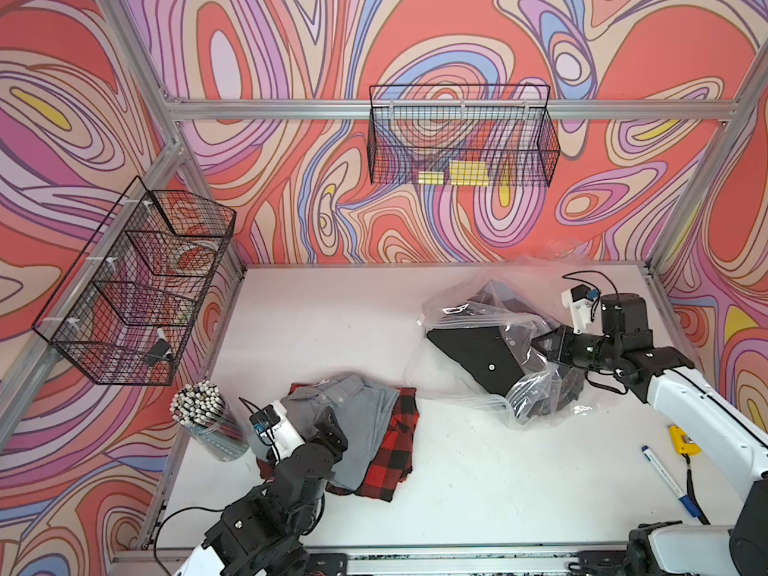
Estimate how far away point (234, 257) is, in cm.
121.2
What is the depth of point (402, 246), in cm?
122.8
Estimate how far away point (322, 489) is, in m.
0.586
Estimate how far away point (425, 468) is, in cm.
87.3
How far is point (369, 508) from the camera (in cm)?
82.6
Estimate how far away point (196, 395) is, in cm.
76.4
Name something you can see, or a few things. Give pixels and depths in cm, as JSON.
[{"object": "bundle of rods", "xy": [199, 408], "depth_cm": 75.0}]
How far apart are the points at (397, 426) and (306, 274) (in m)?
0.584
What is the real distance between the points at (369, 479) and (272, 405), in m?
0.266
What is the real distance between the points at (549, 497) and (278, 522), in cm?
51.1
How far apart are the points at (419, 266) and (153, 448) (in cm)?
77.3
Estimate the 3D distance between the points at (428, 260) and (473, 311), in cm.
39.2
